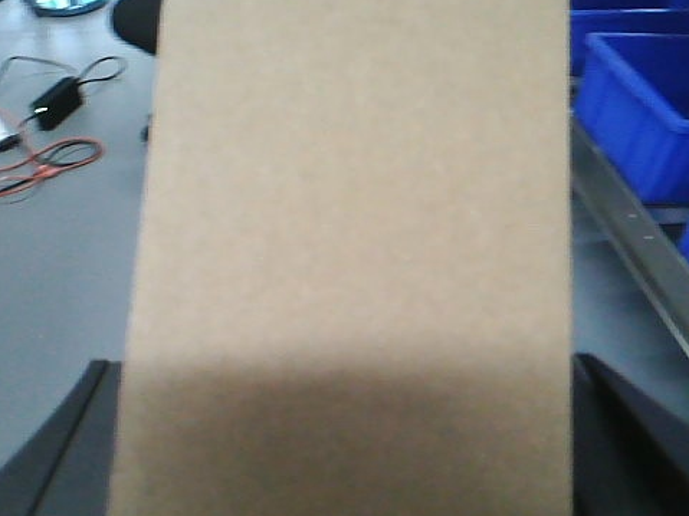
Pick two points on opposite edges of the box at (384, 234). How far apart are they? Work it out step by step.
True span ~ 4.9 cm
Edges: (141, 234), (568, 234)
Span in pixels = 568 - 141 = 427 px
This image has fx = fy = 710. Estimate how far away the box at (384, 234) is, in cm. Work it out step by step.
Depth = focal length * true span / span in pixels = 710 * 4.9 / 427 = 8.1 cm
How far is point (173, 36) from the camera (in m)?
0.086
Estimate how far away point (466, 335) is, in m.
0.078
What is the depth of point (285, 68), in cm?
8.5
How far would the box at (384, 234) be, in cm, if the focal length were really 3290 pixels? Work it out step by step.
Depth = focal length * true span / span in pixels = 3290 * 4.9 / 427 = 37.8 cm
